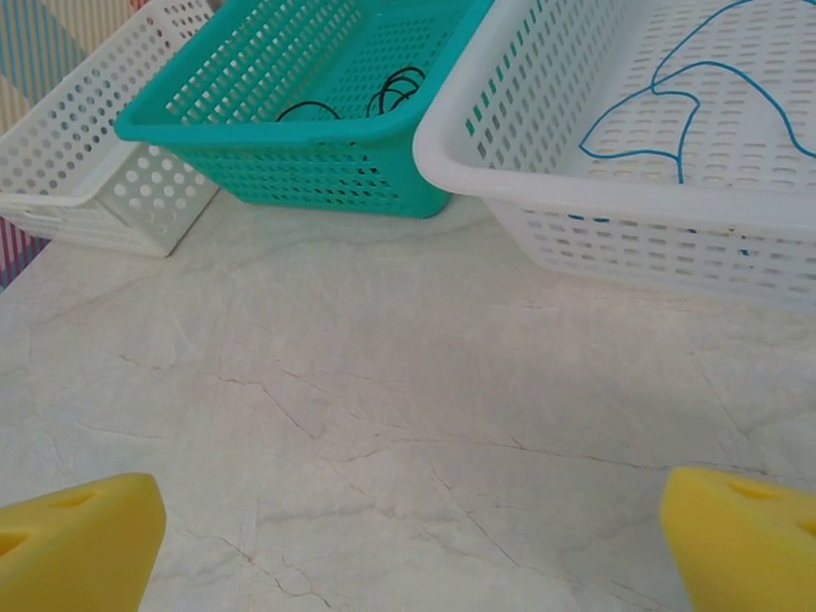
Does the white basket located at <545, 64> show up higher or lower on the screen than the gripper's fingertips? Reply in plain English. The white basket located at <545, 64> is higher in the picture.
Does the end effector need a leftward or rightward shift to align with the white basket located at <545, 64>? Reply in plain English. Relative to the gripper, the white basket located at <545, 64> is on the right.
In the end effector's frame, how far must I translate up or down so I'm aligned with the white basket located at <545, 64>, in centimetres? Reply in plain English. The up/down offset of the white basket located at <545, 64> from the tool axis, in the gripper's own frame, is 7.2 centimetres up.
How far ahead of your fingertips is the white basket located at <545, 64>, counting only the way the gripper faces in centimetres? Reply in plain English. The white basket located at <545, 64> lies ahead of the gripper tips, along the gripper axis, by 26.6 centimetres.
